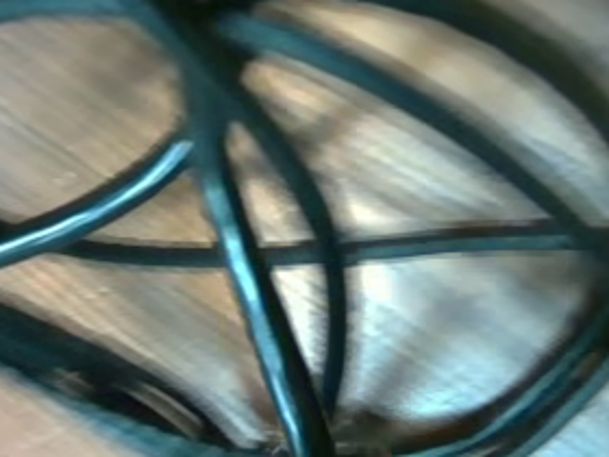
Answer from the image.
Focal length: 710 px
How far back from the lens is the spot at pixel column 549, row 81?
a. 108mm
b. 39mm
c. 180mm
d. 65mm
a
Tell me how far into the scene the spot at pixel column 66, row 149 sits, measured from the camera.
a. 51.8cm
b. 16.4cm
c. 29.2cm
b
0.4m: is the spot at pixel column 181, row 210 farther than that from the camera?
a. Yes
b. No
b
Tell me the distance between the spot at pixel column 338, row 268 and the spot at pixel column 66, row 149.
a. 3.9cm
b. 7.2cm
b
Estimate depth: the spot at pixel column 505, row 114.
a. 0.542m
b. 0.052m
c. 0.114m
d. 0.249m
c
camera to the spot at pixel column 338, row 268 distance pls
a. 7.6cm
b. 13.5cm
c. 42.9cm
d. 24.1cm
b
